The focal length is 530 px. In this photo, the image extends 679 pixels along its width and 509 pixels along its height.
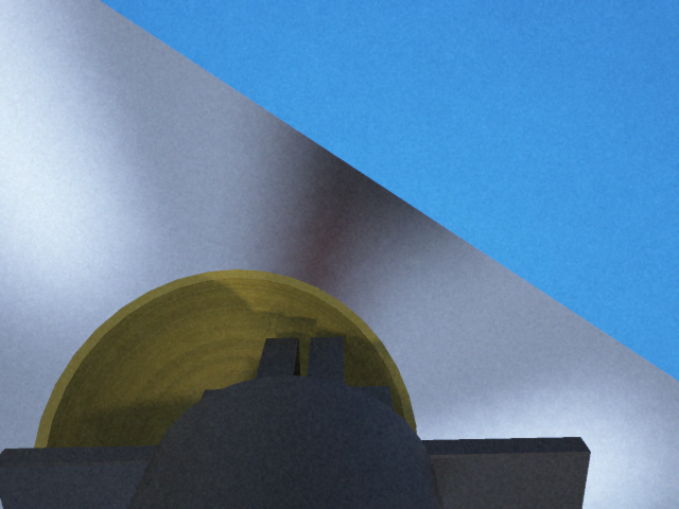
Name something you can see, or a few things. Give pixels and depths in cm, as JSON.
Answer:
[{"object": "bowl", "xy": [199, 353], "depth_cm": 18.2}]

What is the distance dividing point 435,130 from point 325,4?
0.316ft

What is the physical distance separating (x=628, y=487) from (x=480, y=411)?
0.197ft

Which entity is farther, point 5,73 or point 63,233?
point 5,73

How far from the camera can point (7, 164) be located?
21.1 centimetres

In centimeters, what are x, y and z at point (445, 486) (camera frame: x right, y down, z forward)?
(2.3, 5.0, 11.6)

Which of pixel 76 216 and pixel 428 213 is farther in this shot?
pixel 428 213

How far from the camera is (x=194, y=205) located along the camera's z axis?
218 mm

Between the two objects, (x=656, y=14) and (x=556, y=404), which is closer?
(x=556, y=404)

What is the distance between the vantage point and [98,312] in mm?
191

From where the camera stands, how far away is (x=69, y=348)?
184 millimetres

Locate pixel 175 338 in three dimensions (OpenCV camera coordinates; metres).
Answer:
(-0.054, 0.028, 0.176)

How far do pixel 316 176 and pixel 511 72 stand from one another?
0.134 meters

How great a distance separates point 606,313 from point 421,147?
11.0 centimetres

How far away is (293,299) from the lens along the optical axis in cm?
17.6

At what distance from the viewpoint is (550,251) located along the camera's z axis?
9.45 inches

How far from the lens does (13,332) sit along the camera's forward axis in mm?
183

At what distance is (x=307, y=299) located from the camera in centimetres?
17.5
